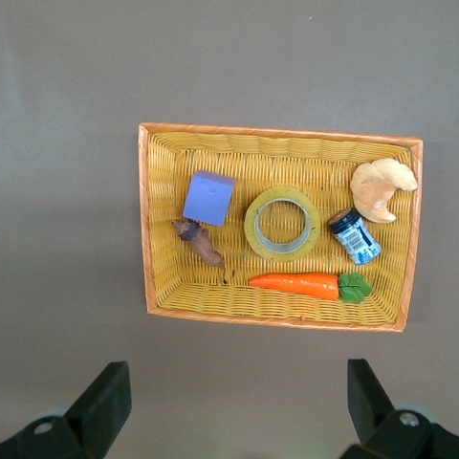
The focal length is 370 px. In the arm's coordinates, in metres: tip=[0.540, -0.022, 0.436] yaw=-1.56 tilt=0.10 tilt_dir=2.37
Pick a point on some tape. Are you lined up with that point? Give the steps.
Tape: pixel (281, 223)
Where the gripper would land: (273, 218)
Error right in the picture ≈ 0.014 m
Error up in the picture ≈ -0.008 m
Picture right, in the arm's axes = (cos(yaw), sin(yaw)) = (cos(-1.56), sin(-1.56)) = (0.011, -1.000)
Picture up, in the arm's axes = (-sin(yaw), cos(yaw)) = (1.000, 0.011)
Move = error right × picture right + error up × picture up = 0.014 × (0.011, -1.000) + (-0.008) × (1.000, 0.011) = (-0.008, -0.014) m
New position = tip + move = (0.540, -0.022) + (-0.008, -0.014) = (0.532, -0.036) m
Distance to move = √((-0.008)² + (-0.014)²) = 0.016 m
Lined up (within 0.02 m)? 0.016 < 0.02, so yes
